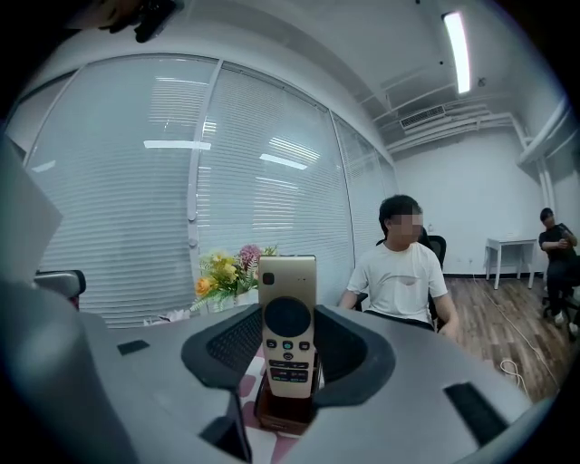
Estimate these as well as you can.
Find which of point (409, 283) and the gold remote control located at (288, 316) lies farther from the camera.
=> point (409, 283)
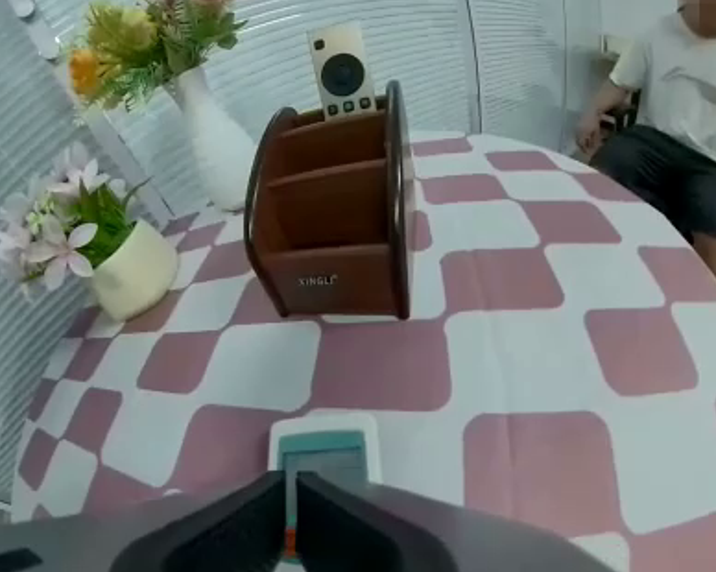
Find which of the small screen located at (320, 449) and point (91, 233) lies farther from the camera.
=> point (91, 233)
